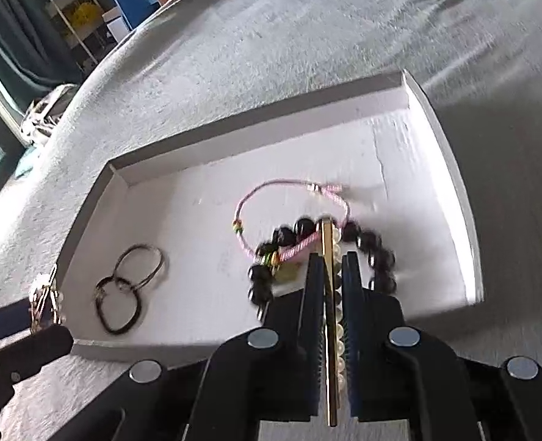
Input: Work out how far the spot at (453, 115) is from the camera's viewpoint.
Output: The depth is 25.2 cm.
Input: Which is at a greater distance from the camera, the spot at (456, 248) or the spot at (157, 183)?
Output: That would be the spot at (157, 183).
Input: farther from camera: the spot at (313, 11) or the spot at (320, 342)?
Output: The spot at (313, 11) is farther.
Input: The spot at (412, 66) is how far from the camera?
Output: That's 30.8 cm.
Input: camera to the spot at (285, 48) distance pls
Output: About 42.3 cm.
